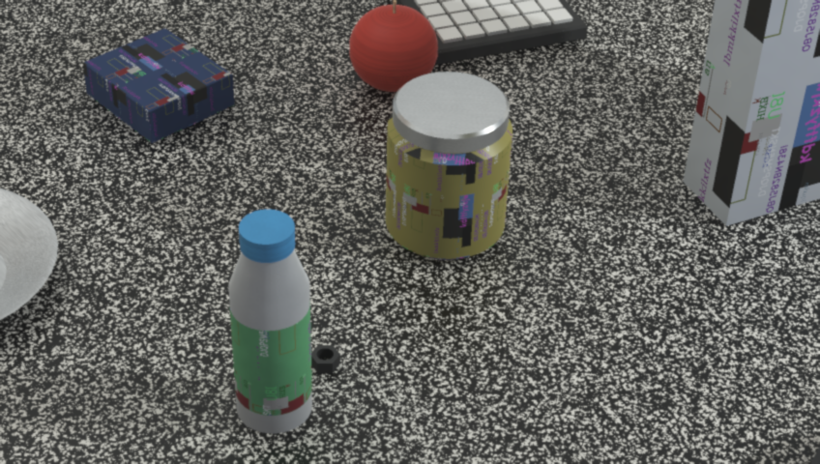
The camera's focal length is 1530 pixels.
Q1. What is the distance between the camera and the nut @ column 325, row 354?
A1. Around 938 mm.

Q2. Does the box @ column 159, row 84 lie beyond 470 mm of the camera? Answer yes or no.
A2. yes

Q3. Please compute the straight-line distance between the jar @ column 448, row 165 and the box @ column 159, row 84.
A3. Best guess: 268 mm.

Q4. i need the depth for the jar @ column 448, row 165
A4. Somewhere near 958 mm.

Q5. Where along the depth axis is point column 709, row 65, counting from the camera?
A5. About 1019 mm from the camera.

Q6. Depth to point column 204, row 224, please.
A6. Approximately 1037 mm.

